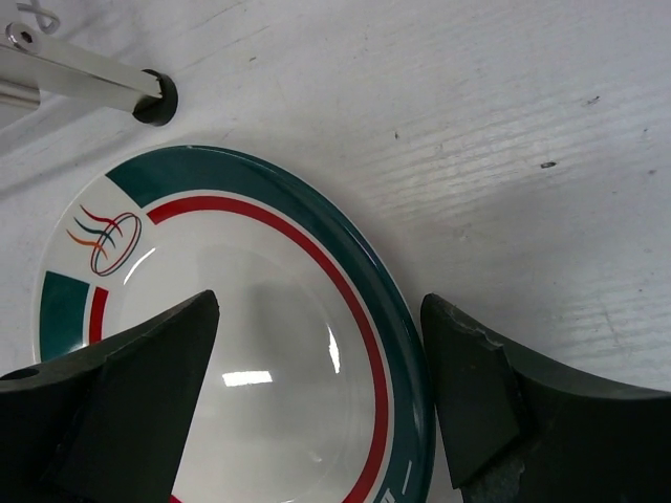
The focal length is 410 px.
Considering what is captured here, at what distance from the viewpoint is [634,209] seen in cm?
12.3

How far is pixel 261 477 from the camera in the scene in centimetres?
18.3

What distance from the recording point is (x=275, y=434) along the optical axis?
177 millimetres

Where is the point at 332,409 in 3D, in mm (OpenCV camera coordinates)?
(-1, 61, 164)

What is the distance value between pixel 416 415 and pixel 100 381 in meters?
0.10

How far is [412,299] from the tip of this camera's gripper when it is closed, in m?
0.04

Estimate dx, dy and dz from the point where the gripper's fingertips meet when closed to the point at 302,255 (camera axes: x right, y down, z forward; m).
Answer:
(-0.006, -0.018, 0.007)

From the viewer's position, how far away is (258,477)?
7.25 inches

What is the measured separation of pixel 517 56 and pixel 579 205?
2.04 inches

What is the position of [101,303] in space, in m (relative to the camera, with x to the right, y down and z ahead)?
(-0.117, 0.023, 0.202)

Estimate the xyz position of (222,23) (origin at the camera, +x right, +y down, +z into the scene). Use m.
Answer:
(-0.047, -0.097, 0.168)

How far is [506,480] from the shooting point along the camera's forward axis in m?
0.08

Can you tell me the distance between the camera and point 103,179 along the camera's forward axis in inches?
7.07

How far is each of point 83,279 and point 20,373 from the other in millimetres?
137

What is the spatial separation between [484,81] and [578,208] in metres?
0.05

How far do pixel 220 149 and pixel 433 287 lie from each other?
0.343ft

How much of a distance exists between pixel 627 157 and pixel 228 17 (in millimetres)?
156

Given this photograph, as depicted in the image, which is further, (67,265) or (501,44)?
(67,265)

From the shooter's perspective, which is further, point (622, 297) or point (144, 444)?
point (622, 297)

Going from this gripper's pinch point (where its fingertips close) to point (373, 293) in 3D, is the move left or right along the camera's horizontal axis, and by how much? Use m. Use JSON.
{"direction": "right", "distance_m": 0.019}

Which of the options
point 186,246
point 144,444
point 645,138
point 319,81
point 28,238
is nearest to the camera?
point 144,444

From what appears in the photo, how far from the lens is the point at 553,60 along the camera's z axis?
0.415 feet

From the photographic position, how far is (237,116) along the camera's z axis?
17.1 cm

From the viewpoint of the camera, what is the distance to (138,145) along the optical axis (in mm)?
193

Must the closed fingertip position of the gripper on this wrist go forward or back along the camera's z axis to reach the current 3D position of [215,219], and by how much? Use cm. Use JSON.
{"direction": "forward", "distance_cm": 2.1}

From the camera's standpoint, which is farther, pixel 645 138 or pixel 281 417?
pixel 281 417

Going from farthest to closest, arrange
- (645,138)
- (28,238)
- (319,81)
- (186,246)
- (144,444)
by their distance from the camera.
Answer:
(28,238) > (186,246) > (319,81) > (645,138) > (144,444)
